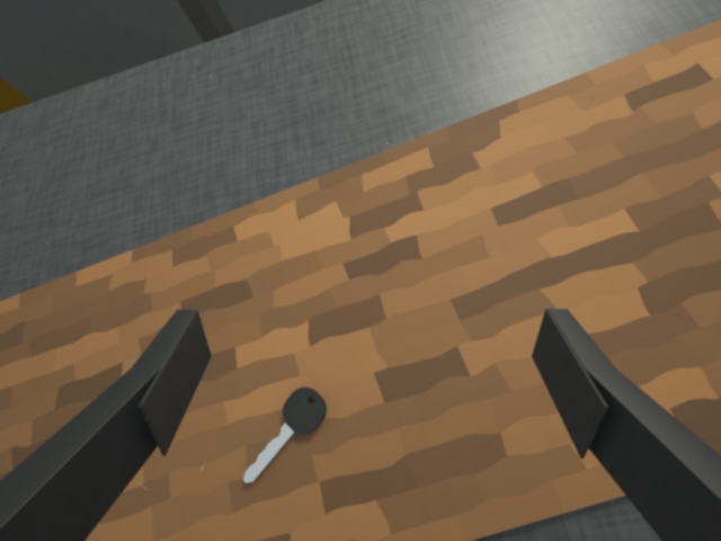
**Question:** When you look at this photo, can you tell me which of the two, the key near column 295, row 422 or the point at column 55, row 29, is positioned farther away from the camera that took it?
**Answer:** point at column 55, row 29

**Question:** When you look at this photo, can you tell me which of the two, the point at column 54, row 16 or the point at column 157, row 177, is positioned farther away from the camera that took it?
**Answer:** point at column 54, row 16

**Question:** When you look at this photo, can you tell me which of the two, the point at column 156, row 250 or the point at column 500, row 218, is positioned farther away from the camera that took it?
**Answer:** point at column 156, row 250

**Question:** When you look at this photo, can you tell me which of the two, the point at column 72, row 2 or the point at column 305, row 469, is positioned farther away from the camera that took it?
**Answer:** point at column 72, row 2

